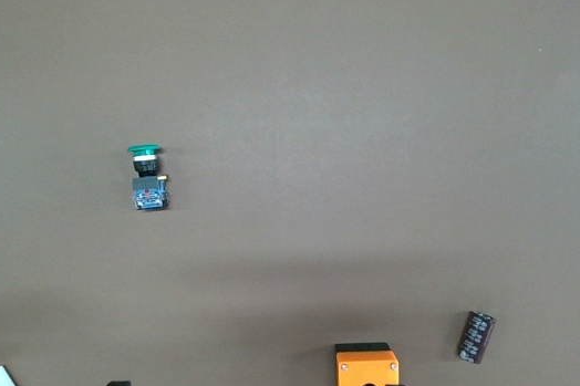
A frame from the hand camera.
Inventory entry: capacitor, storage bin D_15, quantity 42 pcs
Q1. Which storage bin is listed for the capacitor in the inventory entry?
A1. D_15

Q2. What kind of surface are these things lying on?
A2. They are lying on a plain, smooth grey-brown surface.

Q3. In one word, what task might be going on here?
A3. Sorting

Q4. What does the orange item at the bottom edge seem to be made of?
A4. Probably plastic

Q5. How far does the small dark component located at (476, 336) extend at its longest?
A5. 2.5 inches

